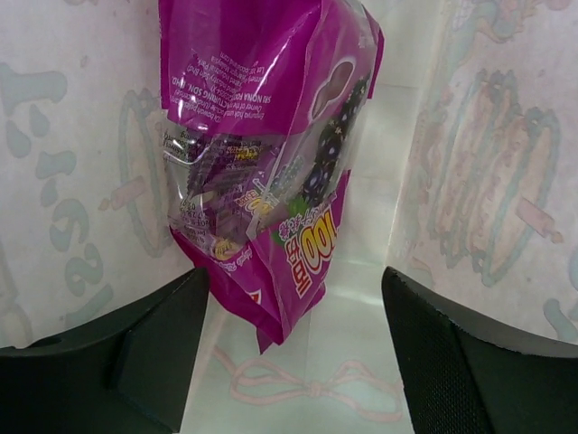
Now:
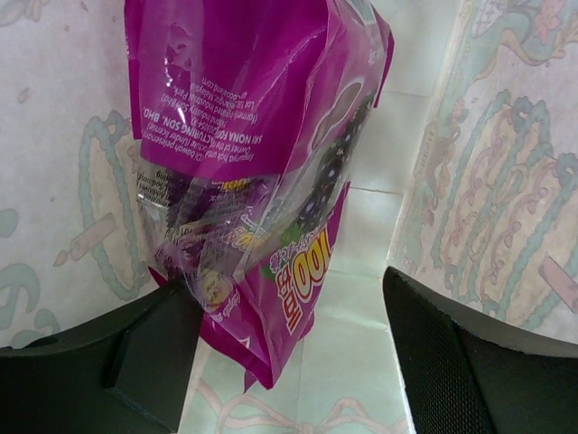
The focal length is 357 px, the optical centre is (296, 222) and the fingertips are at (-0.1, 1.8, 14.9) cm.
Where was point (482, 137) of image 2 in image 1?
[466, 115]
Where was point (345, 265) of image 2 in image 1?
[350, 252]
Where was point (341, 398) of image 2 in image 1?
[347, 360]
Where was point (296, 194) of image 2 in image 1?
[300, 164]
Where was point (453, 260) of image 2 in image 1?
[446, 227]
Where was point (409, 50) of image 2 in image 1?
[399, 47]
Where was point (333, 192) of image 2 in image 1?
[334, 170]
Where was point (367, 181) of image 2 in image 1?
[366, 169]
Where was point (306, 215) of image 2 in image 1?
[310, 189]
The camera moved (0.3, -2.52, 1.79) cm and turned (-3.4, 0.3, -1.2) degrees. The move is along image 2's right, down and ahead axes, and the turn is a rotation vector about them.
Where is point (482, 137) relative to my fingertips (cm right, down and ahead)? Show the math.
Match in image 1: (466, 115)
Lens distortion: small
Corrected for the turn = (466, 115) rotated by (3.4, -0.3, 1.2) degrees = (469, 95)
Parallax in y = 95 - 137 = -42 px
Pixels from centre = 95 - 222 = -127 px
Depth = (focal length * move down - pixels from centre * move ahead) / parallax = (357 * (-2.52) - (-127) * 1.79) / (-42) = (-899.64 - (-227.33)) / (-42) = -672.31 / (-42) = 16.0 cm
Right of the camera ~ 8.5 cm
Down from the camera ~ -3.8 cm
From the fingertips = (right, down, depth) - fingertips = (8.5, -3.8, 16.0) - (-0.1, 1.8, 14.9) = (8.6, -5.6, 1.1) cm
Would the fingertips close on that exact spot? no
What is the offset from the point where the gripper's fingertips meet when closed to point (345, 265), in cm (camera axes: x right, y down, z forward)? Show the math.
Match in image 1: (350, 252)
Lens distortion: small
Corrected for the turn = (350, 252) rotated by (3.4, -0.3, 1.2) degrees = (347, 232)
Parallax in y = 232 - 265 = -33 px
Pixels from centre = 232 - 222 = 10 px
Depth = (focal length * move down - pixels from centre * move ahead) / parallax = (357 * (-2.52) - 10 * 1.79) / (-33) = (-899.64 - 17.9) / (-33) = -917.54 / (-33) = 27.8 cm
Right of the camera = (x - centre x) * depth / focal length = (345 - 296) * 27.8 / 357 = 3.8 cm
Down from the camera = (y - centre y) * depth / focal length = (265 - 222) * 27.8 / 357 = 3.3 cm
From the fingertips = (right, down, depth) - fingertips = (3.8, 3.3, 27.8) - (-0.1, 1.8, 14.9) = (3.9, 1.5, 12.9) cm
Would the fingertips close on that exact spot? no
